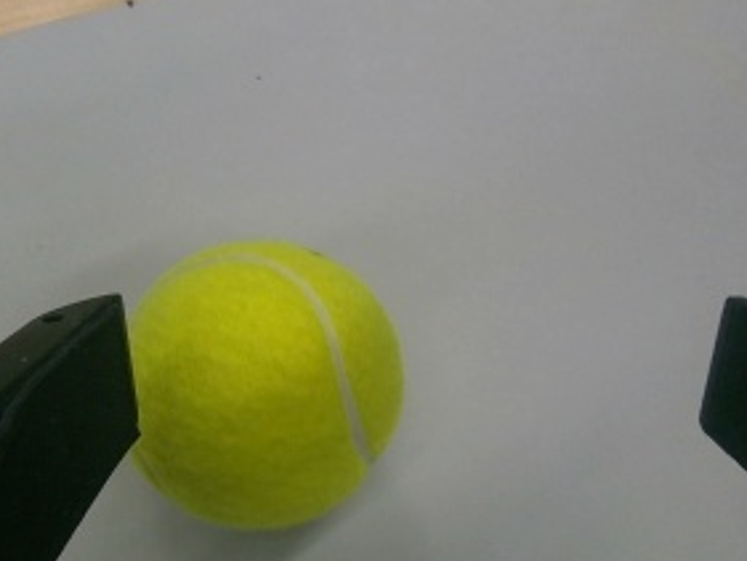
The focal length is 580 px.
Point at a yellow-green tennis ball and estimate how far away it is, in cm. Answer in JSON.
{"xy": [267, 365], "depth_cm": 10.9}
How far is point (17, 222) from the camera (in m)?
0.175
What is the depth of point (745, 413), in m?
0.087
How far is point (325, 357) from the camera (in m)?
0.112
